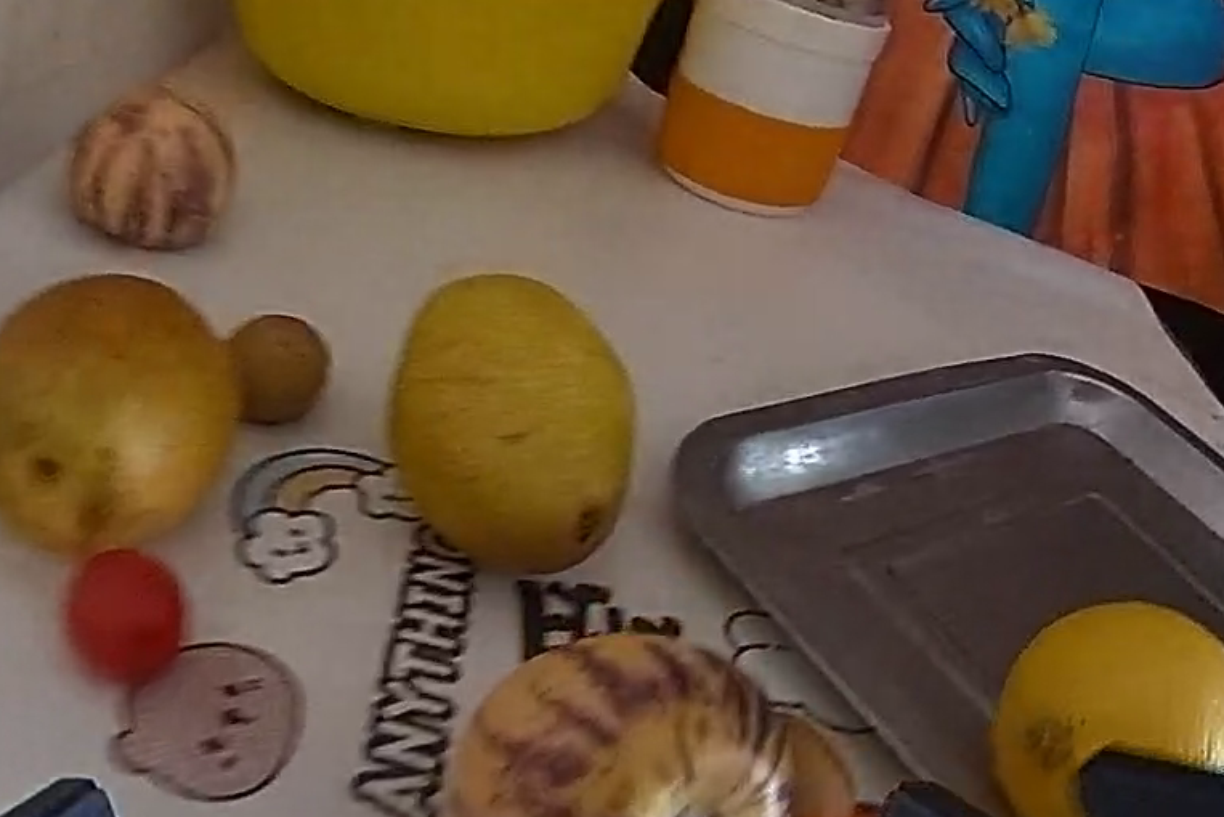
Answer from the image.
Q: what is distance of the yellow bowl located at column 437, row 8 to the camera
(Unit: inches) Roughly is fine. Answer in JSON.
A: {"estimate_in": 16}
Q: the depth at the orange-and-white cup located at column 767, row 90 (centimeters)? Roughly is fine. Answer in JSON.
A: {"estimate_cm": 44}
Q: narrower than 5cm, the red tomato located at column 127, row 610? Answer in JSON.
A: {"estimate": true}
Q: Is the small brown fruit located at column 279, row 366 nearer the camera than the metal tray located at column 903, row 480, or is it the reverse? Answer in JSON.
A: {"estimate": "small brown fruit"}
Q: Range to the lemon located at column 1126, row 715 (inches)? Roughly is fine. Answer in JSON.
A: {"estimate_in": 8}
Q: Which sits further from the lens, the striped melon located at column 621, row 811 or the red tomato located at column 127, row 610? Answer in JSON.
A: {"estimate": "red tomato"}
